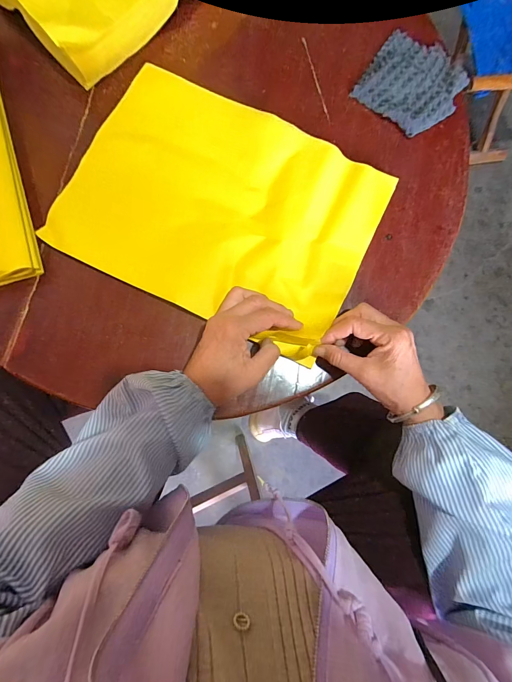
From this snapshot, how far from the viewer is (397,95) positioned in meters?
0.429

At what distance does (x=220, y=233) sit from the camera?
0.394 m

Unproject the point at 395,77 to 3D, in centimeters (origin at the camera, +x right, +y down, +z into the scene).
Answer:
(18.9, -35.7, 43.1)

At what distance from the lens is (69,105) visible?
40.6 cm

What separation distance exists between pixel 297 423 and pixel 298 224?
0.426 metres

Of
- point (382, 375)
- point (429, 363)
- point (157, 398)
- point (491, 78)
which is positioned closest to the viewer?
point (157, 398)

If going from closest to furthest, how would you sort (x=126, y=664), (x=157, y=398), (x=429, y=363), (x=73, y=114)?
(x=126, y=664), (x=157, y=398), (x=73, y=114), (x=429, y=363)

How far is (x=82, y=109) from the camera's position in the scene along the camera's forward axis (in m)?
0.409

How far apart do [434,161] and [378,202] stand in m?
0.109

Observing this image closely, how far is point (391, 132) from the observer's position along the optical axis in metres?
0.427

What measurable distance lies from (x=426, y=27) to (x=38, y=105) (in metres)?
0.540

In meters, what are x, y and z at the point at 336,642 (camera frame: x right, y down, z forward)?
(0.049, 0.185, 0.195)

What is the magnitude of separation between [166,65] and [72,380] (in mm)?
426

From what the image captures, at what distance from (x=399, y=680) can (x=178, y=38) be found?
668 millimetres

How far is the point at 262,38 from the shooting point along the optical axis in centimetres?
43.7

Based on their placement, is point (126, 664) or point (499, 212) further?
point (499, 212)

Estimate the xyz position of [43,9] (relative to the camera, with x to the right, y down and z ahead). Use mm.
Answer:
(-238, -371, 356)

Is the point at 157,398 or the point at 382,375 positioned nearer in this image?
the point at 157,398

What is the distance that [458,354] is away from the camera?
957 mm

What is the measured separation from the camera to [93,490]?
264mm

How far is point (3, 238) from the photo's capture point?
14.05 inches

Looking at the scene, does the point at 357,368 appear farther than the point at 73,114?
No

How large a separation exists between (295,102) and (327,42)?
10.2cm
